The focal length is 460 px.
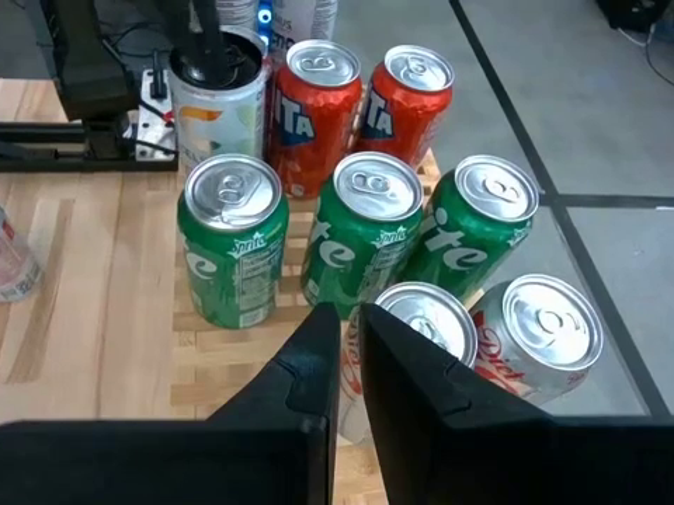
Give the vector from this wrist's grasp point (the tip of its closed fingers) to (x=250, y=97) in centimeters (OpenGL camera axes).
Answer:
(-5.4, 10.6, -14.8)

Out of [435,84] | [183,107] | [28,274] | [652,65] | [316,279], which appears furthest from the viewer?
[652,65]

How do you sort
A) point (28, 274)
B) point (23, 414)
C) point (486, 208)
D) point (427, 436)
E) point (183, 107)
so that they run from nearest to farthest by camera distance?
point (427, 436), point (183, 107), point (486, 208), point (23, 414), point (28, 274)

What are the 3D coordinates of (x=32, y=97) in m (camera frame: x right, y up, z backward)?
(-0.443, 0.226, -0.637)

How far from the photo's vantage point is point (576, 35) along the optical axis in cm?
278.7

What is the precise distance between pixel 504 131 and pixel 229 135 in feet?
6.939

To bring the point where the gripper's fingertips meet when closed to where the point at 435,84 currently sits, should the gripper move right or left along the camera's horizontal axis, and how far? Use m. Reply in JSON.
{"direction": "right", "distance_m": 0.067}

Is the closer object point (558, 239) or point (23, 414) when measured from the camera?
point (23, 414)

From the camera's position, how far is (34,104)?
24.85 inches

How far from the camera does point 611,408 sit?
1.462 metres

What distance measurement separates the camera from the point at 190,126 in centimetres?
26.6

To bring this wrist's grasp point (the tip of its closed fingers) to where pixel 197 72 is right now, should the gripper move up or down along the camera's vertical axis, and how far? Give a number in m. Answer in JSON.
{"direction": "up", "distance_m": 0.114}

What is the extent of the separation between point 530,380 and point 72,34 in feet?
1.662

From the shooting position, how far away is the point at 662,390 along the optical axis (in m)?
1.530

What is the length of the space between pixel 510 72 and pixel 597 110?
47.8 cm

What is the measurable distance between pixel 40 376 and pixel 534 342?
455 millimetres

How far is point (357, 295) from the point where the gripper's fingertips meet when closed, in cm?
19.7

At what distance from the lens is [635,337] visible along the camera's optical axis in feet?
5.345

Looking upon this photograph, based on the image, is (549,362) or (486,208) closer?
(549,362)

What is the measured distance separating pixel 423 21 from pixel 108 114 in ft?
8.128

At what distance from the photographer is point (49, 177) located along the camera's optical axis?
574 mm

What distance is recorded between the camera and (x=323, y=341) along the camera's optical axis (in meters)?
0.083

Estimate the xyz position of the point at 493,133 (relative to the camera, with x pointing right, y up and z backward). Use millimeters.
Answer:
(714, 544, -2120)

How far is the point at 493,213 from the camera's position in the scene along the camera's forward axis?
0.274 m

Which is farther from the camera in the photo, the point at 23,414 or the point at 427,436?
the point at 23,414

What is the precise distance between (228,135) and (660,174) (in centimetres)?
248.6

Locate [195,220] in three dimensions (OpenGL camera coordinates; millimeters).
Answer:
(-73, 16, -234)
